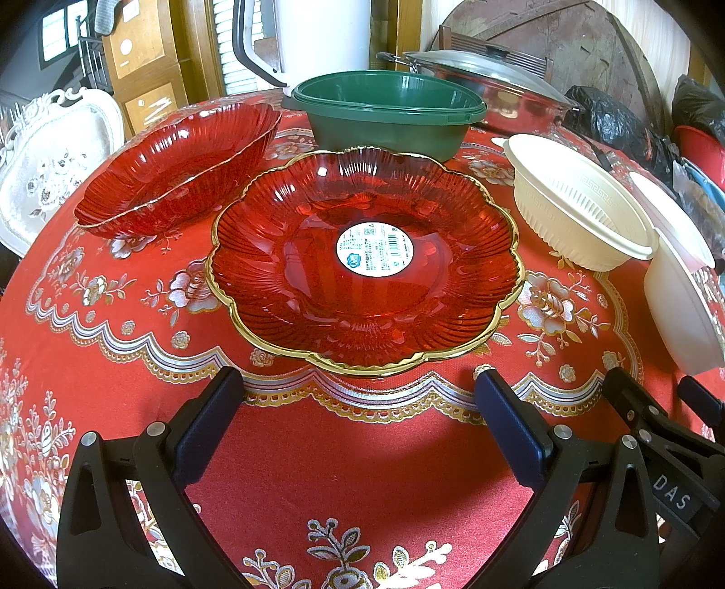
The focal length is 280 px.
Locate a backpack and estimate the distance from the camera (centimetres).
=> No backpack in this image
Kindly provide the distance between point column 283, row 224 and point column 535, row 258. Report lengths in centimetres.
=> ~16.7 cm
